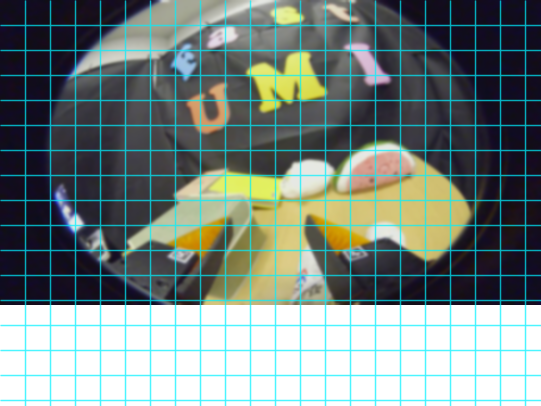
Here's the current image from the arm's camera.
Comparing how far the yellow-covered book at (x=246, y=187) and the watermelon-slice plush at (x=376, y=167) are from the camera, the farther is the yellow-covered book.
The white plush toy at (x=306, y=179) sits 44.2 cm from the camera.
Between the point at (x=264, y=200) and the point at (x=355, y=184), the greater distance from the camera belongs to the point at (x=264, y=200).
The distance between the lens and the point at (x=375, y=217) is 24.9 cm.
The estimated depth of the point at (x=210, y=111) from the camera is 84.2 cm.
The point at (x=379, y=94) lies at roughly 54.0 cm from the camera.
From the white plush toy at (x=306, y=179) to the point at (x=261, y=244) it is 25.6 cm.
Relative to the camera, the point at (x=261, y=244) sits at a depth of 27.9 cm.
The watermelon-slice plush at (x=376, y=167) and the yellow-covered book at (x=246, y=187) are 43.4 cm apart.
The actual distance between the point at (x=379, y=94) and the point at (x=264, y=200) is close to 78.0 cm.
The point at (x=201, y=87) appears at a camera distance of 82.7 cm.
